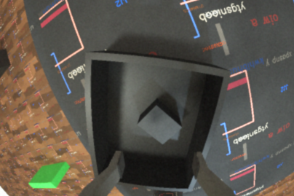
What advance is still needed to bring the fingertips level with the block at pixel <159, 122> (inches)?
Approx. 2.6 in.
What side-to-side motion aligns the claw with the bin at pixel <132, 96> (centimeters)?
4.1 cm to the left.
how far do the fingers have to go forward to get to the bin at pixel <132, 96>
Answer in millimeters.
Approx. 96 mm.
